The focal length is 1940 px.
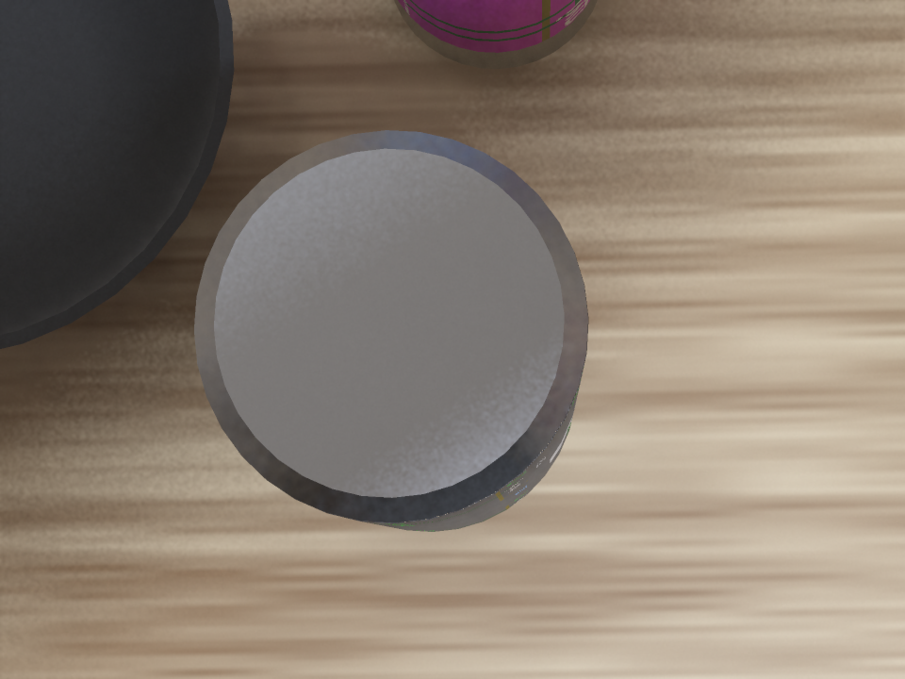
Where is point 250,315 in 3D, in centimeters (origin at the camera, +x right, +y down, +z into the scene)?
(-3.3, -0.4, 32.2)

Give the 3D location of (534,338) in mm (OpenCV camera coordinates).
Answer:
(13, 0, 319)

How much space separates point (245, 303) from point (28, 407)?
14.0 centimetres

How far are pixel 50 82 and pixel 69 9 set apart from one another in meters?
0.02

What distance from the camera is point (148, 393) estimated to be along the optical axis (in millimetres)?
444

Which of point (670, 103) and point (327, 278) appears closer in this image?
point (327, 278)

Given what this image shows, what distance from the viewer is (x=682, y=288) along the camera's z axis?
1.448 feet

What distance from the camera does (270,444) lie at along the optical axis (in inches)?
12.56

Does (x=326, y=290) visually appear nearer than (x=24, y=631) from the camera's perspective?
Yes

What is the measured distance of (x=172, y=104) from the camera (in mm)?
439

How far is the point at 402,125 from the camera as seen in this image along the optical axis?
44.9cm

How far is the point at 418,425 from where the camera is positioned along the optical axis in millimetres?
318

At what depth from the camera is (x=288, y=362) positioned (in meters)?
0.32

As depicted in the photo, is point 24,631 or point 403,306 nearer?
point 403,306

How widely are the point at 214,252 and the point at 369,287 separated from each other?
27 mm

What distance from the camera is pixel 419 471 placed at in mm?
318

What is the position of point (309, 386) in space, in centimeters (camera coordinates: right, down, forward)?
(-2.3, 0.8, 32.0)

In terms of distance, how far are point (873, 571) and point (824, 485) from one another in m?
0.02

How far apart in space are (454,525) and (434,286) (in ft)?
0.30

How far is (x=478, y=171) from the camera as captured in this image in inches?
12.71

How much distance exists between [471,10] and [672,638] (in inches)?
5.72
